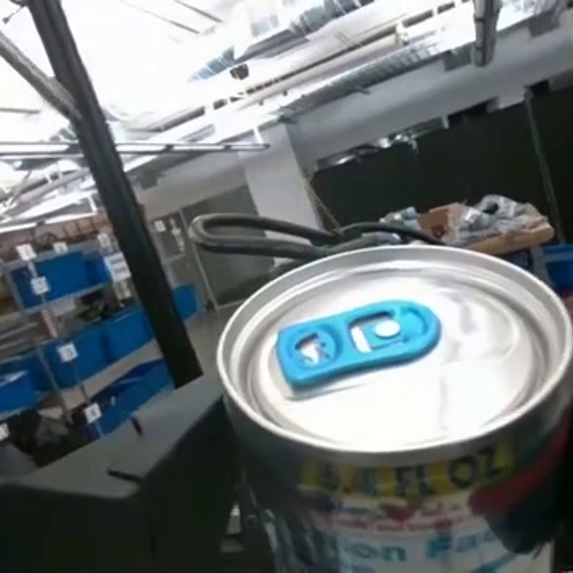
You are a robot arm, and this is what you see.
**In this camera frame, is the can located at 395,352 above or below where the gripper is pointing, i.e. should it move up or down?**
up

